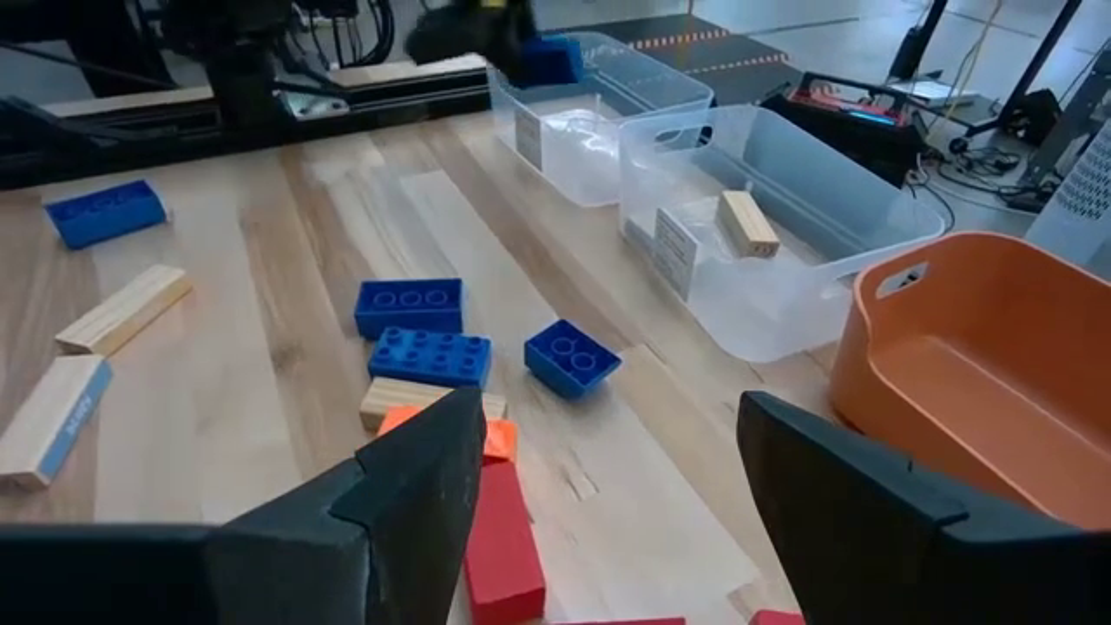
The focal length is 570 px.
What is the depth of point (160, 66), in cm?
72.2
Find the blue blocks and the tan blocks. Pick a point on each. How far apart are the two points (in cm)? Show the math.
Blue blocks: pixel (417, 339), depth: about 33.4 cm
Tan blocks: pixel (118, 309), depth: about 34.4 cm
Offset across the image: about 18.9 cm
Depth offset = 34.4 - 33.4 = 1.0 cm
Straight-line distance = sqrt(offset across the image^2 + depth offset^2) = sqrt(18.9^2 + 1.0^2) = 18.9 cm
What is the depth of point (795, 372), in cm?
35.6
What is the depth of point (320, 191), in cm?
48.5
